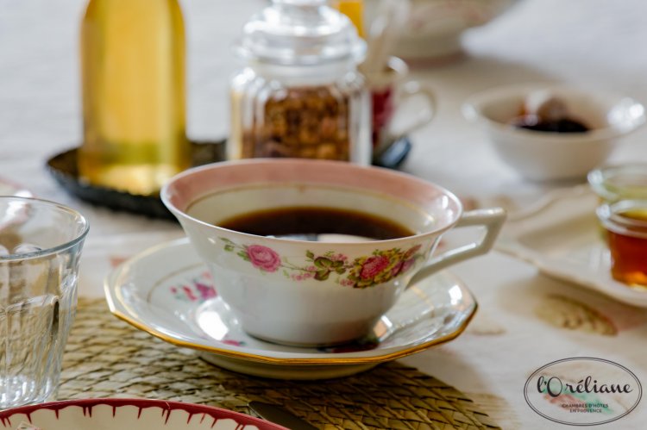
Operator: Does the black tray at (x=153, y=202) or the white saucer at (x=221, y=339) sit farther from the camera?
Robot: The black tray.
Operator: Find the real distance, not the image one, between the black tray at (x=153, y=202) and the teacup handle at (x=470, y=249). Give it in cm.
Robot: Roughly 20.3 cm.
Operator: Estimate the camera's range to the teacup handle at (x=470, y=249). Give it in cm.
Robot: Roughly 62.2 cm.
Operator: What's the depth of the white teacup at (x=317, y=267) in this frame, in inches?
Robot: Roughly 22.2 in.
